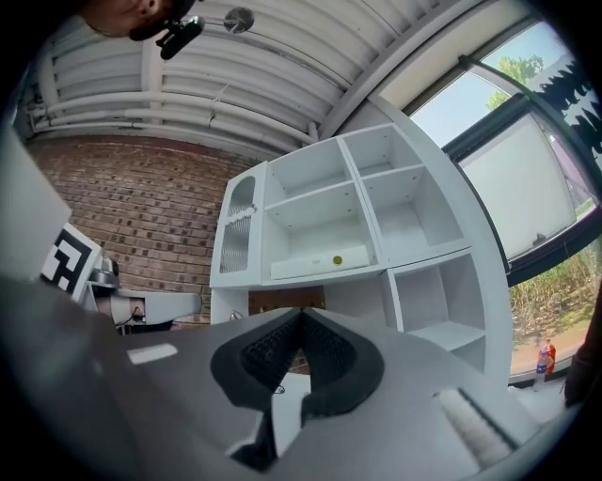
Q1. Quick check: how far is the surface at (315, 271) from the flat box seen at (319, 261)?
A1. 3 centimetres

Q2. distance the surface at (279, 205) and the surface at (360, 292)
A2. 73 centimetres

Q3. The surface at (282, 148) and the flat box seen at (319, 261): which one is nearer to the camera?
A3. the flat box seen at (319, 261)

